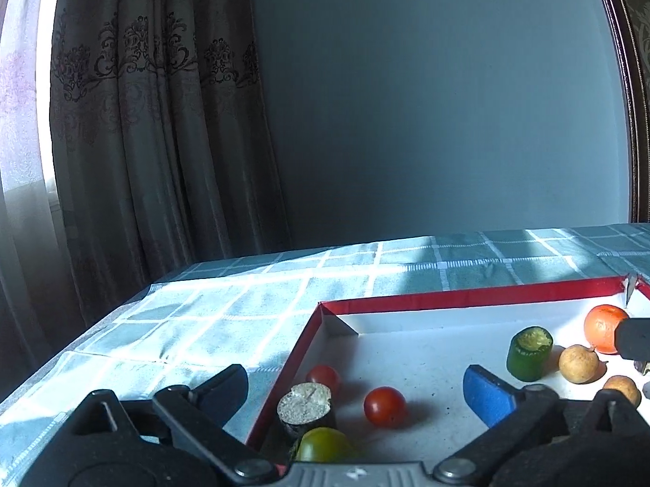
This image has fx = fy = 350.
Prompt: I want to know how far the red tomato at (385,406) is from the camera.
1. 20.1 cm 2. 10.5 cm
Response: 1.

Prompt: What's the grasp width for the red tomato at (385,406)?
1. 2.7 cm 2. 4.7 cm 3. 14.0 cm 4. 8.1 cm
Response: 1.

